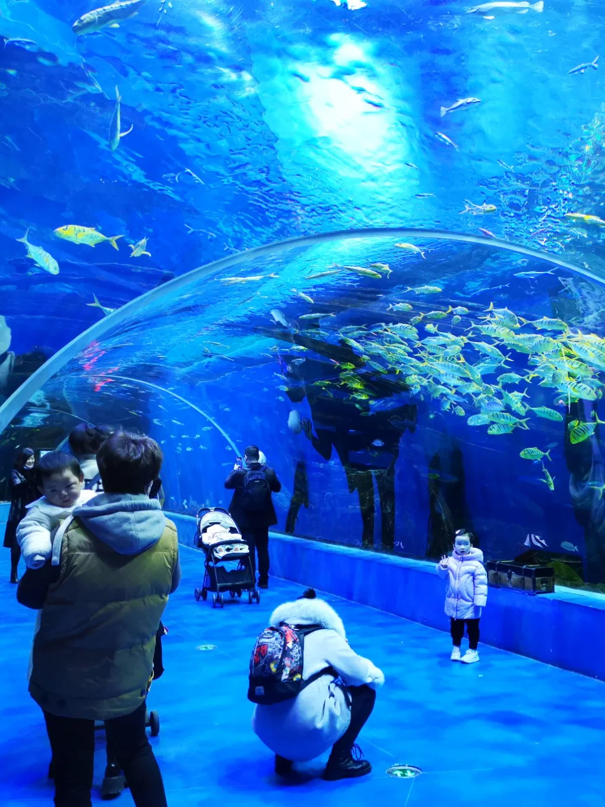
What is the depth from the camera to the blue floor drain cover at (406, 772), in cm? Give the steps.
Opposite edges: (386, 770), (422, 772)
Physical size parallel to the image plane ≈ 20.9 cm
Size in pixels = √((422 − 386)² + (772 − 770)²) = 36 px
Focal length ≈ 740 px
Distance from the camera = focal length × physical size ÷ size in pixels = 740 × 20.9 ÷ 36 = 429.6 cm
